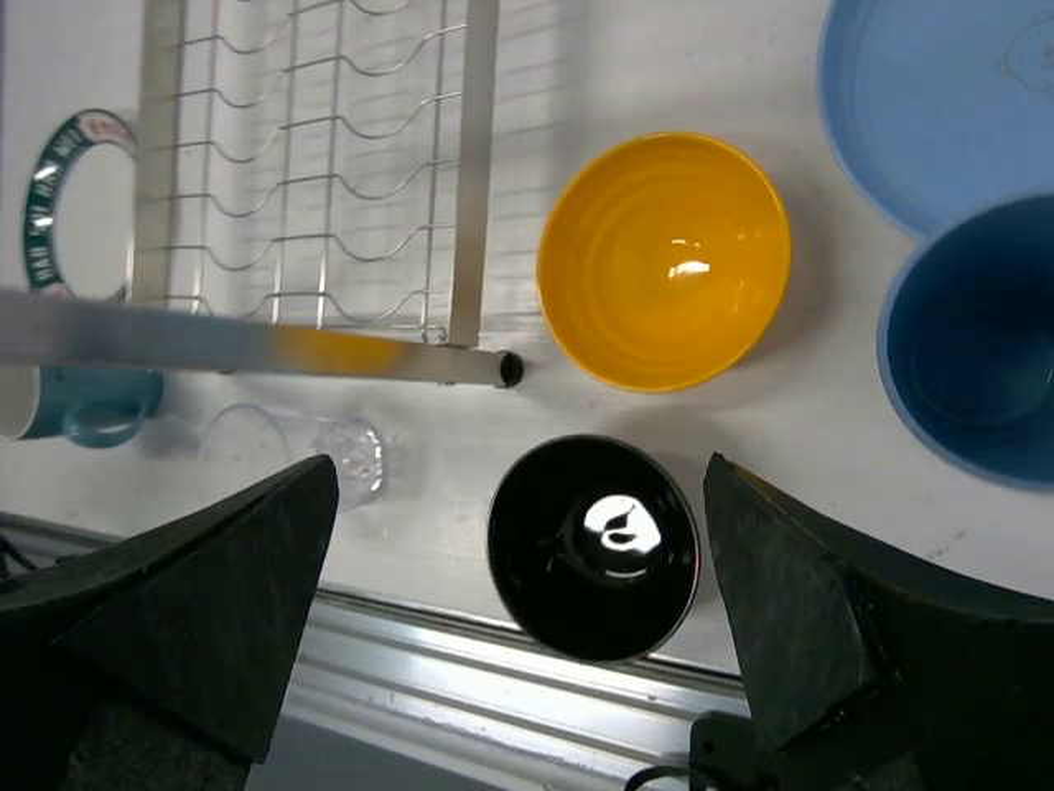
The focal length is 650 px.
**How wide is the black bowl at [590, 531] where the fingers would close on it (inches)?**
4.3 inches

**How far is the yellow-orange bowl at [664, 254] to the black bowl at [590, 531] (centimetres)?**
15.7 centimetres

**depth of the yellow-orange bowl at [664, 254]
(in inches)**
13.7 inches

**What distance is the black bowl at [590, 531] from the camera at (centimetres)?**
36.2 centimetres

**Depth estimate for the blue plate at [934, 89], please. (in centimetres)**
29.7 centimetres

